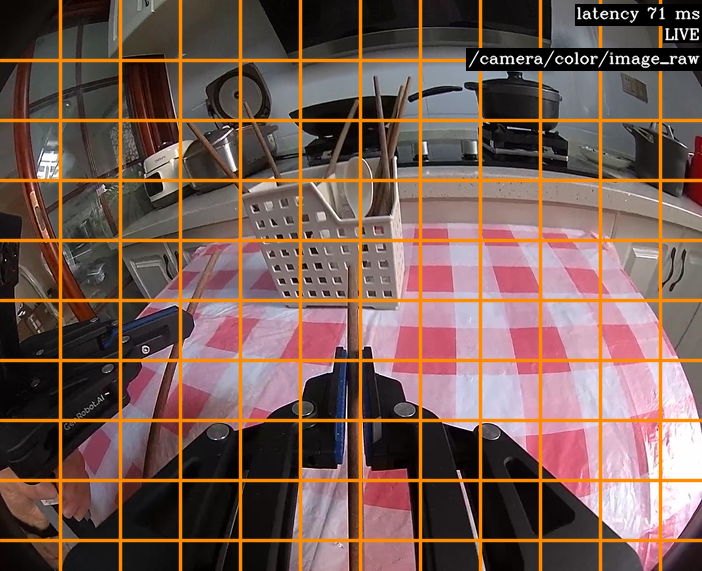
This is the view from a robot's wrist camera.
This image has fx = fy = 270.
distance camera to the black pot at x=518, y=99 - 15.9 inches
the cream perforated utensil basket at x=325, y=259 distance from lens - 10.5 inches
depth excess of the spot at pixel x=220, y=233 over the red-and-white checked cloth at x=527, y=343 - 14.3 inches
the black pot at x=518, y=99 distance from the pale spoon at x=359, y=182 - 19.7 inches
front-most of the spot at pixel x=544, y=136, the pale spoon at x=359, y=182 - the pale spoon at x=359, y=182
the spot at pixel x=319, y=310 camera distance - 12.2 inches
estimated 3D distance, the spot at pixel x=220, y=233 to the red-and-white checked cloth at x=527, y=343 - 24.7 inches
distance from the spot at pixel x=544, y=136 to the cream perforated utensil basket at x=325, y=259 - 24.2 inches
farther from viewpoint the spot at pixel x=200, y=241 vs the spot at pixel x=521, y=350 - the spot at pixel x=200, y=241
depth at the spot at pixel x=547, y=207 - 14.2 inches
